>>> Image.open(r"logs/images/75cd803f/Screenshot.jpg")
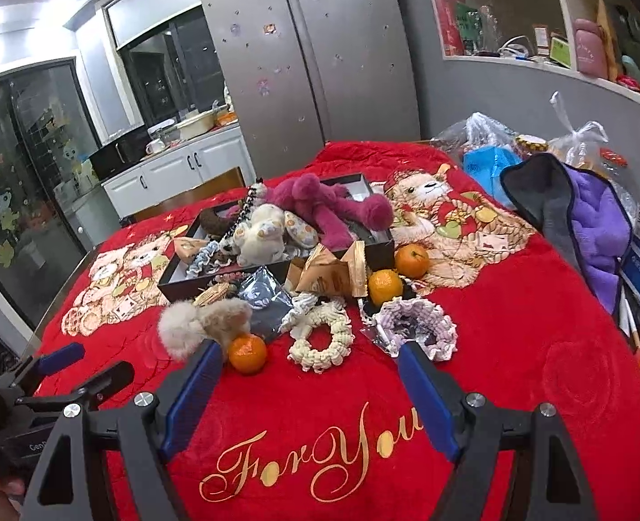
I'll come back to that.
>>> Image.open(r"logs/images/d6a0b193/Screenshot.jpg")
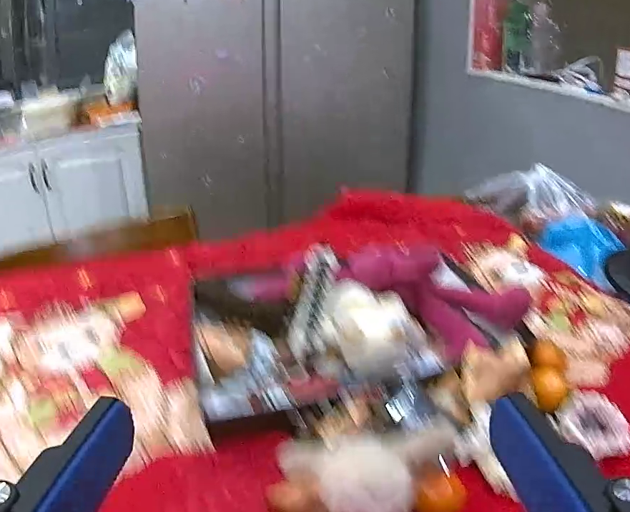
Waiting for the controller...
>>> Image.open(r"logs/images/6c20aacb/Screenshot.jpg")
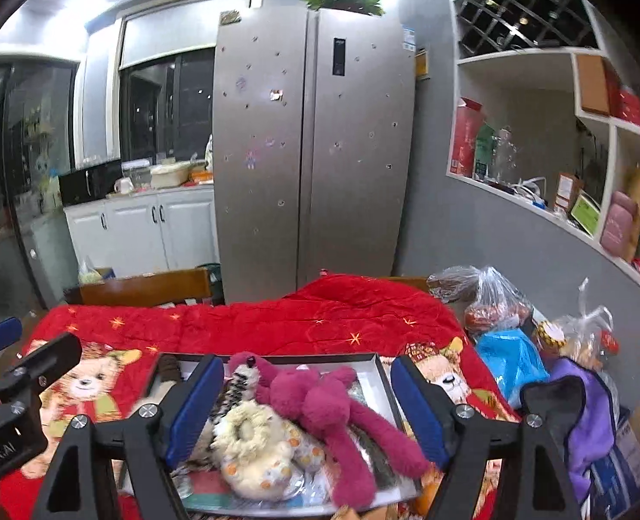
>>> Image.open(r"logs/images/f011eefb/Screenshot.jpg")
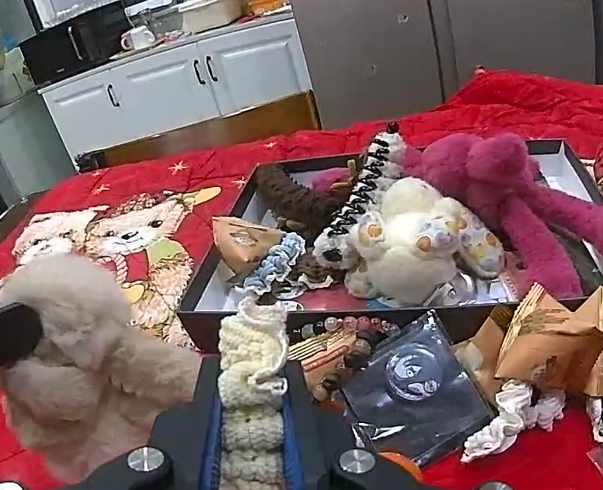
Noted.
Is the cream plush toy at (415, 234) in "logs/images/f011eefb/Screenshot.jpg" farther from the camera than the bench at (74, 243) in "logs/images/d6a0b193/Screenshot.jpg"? no
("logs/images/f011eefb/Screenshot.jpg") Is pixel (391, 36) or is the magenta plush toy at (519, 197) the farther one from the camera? pixel (391, 36)
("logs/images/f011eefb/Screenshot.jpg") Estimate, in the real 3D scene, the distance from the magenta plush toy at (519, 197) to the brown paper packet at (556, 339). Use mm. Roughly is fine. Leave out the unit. 143
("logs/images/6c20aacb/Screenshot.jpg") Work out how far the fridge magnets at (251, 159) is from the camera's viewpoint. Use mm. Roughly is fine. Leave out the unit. 1042
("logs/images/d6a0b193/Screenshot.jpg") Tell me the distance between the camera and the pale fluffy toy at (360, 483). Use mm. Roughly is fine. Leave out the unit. 220
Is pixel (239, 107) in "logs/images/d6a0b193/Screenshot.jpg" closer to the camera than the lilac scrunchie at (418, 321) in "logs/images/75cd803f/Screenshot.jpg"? no
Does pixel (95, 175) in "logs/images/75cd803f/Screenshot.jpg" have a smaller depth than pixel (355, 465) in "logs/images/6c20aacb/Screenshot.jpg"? no
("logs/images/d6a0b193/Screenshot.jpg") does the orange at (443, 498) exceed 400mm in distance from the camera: no
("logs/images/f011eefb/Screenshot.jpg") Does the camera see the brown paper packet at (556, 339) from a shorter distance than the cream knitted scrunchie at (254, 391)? no
